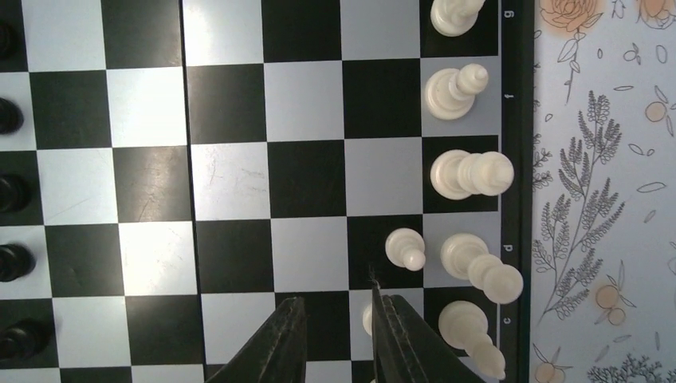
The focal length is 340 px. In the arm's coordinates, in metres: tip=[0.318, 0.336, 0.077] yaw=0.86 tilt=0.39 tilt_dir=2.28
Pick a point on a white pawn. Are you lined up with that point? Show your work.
White pawn: pixel (405, 248)
Spot straight below the gripper: (341, 268)
Error right in the image ≈ 0.025 m
Error up in the image ≈ 0.011 m
Image right, in the arm's axes = (cos(yaw), sin(yaw)) = (cos(0.86), sin(0.86)) = (0.652, 0.758)
Image up, in the arm's axes = (-sin(yaw), cos(yaw)) = (-0.758, 0.652)
Move = error right · image right + error up · image up = 0.025 · (0.652, 0.758) + 0.011 · (-0.758, 0.652) = (0.008, 0.026) m
New position = tip + move = (0.318, 0.336) + (0.008, 0.026) = (0.326, 0.362) m
Length of the move = √(0.008² + 0.026²) = 0.027 m
Lined up (within 0.02 m)? 0.027 ≥ 0.02, so no
